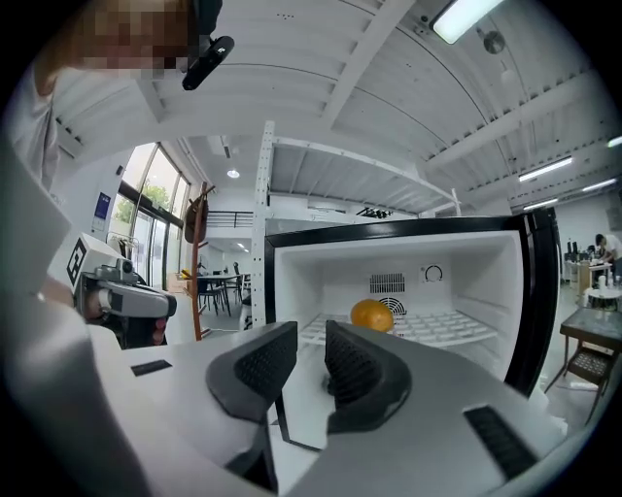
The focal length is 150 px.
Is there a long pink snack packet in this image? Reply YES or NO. NO
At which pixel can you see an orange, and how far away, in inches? column 371, row 315, 8.3 inches
